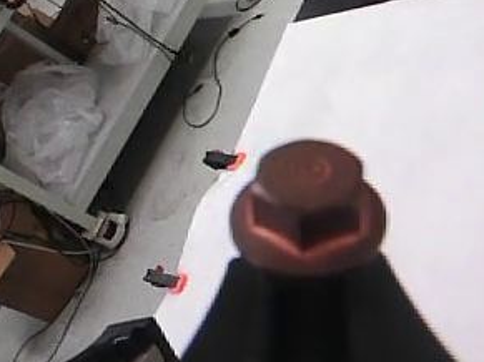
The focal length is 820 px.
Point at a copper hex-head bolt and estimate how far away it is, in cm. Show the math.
Pixel: (308, 220)
Edge pixels: (233, 208), (383, 208)
Size in pixels = 383 - 233 = 150 px
True size ≈ 1.8 cm
Depth = focal length * true size / size in pixels = 820 * 1.8 / 150 = 9.8 cm
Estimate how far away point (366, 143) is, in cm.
66.7
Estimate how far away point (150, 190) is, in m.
2.477
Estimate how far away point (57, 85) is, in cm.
273.9
